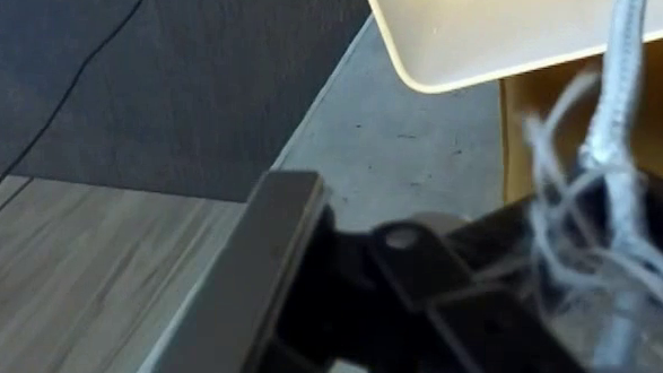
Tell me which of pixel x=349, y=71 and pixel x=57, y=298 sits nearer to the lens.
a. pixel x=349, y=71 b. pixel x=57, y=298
a. pixel x=349, y=71
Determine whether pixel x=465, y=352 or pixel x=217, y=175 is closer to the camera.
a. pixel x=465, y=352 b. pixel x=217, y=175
a. pixel x=465, y=352
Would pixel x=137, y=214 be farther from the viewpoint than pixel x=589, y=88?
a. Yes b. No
a. Yes
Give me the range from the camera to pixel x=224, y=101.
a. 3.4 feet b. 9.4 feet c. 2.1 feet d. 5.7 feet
d. 5.7 feet
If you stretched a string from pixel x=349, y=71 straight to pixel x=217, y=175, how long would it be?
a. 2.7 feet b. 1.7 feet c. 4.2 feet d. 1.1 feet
a. 2.7 feet
